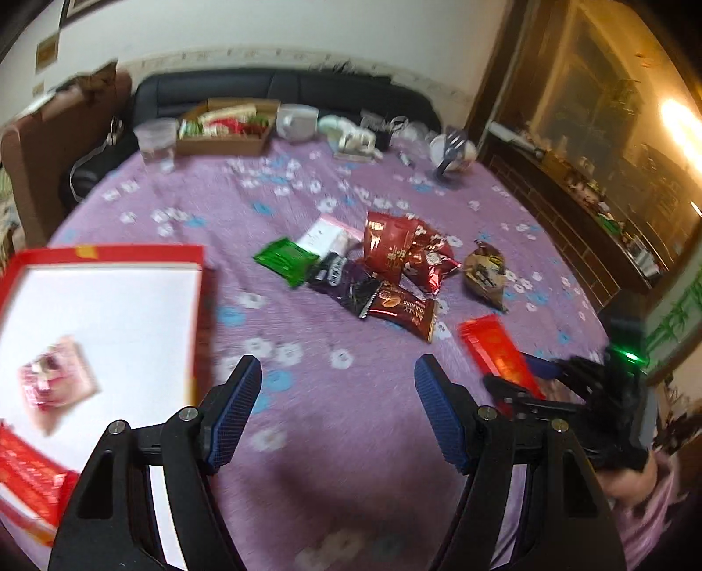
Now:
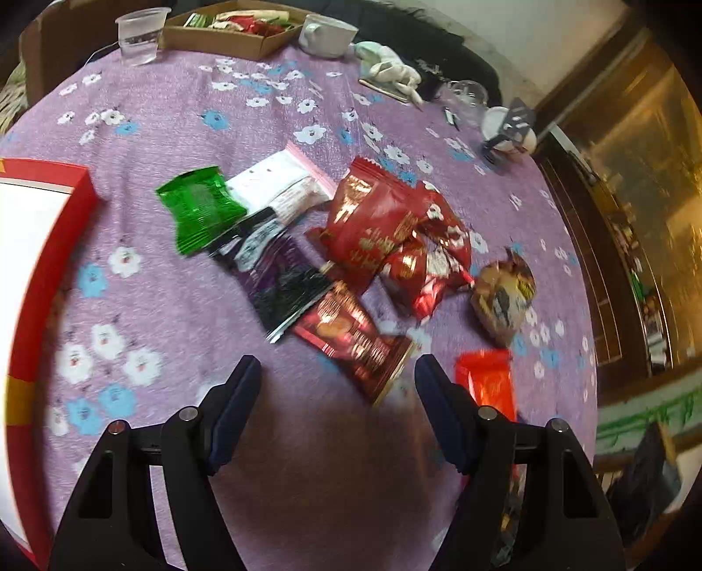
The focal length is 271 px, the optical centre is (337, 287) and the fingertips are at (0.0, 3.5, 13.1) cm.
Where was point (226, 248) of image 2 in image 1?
[319, 276]
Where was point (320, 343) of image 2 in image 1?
[387, 313]
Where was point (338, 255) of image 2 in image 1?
[378, 267]
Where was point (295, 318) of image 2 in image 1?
[370, 303]
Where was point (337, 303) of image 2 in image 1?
[388, 291]
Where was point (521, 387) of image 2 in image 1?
[519, 322]
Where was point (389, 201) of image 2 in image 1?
[396, 230]
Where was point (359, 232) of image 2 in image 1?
[385, 251]
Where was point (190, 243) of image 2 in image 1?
[295, 280]
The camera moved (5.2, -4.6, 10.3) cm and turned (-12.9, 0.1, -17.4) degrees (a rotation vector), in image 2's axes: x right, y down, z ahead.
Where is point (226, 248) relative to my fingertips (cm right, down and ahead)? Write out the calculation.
Same point in image 1: (319, 276)
Lens distortion: small
With the camera's turn undone = (319, 276) rotated by (12.9, -0.1, 17.4) degrees = (332, 209)
Shift in x = 332 - 226 = 106 px
Pixels from centre = 332 - 337 = -5 px
Depth = (focal length × move right - pixels from centre × move ahead) / shift = (271 × 5.2 - (-5) × 10.3) / 106 = (1409.2 - (-51.5)) / 106 = 1460.7 / 106 = 13.8 cm
Right of the camera ≈ -6.0 cm
Down from the camera ≈ -2.1 cm
Offset = (right, down, depth) - fingertips = (-6.0, -2.1, 13.8) - (0.0, 3.5, 13.1) = (-6.0, -5.6, 0.7) cm
Between the fingers? no
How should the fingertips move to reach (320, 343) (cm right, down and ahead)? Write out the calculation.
Same point in image 1: (387, 313)
Lens distortion: small
With the camera's turn undone = (387, 313) rotated by (12.9, -0.1, 17.4) degrees = (386, 266)
Shift in y = 266 - 343 = -77 px
Pixels from centre = 266 - 287 = -21 px
Depth = (focal length × move down - pixels from centre × move ahead) / shift = (271 × (-4.6) - (-21) × 10.3) / (-77) = (-1246.6 - (-216.3)) / (-77) = -1030.3 / (-77) = 13.4 cm
Right of the camera = (x - centre x) × depth / focal length = (320 - 337) × 13.4 / 271 = -0.8 cm
Down from the camera = (y - centre y) × depth / focal length = (343 - 287) × 13.4 / 271 = 2.8 cm
Offset = (right, down, depth) - fingertips = (-0.8, 2.8, 13.4) - (0.0, 3.5, 13.1) = (-0.8, -0.7, 0.3) cm
Between the fingers? maybe
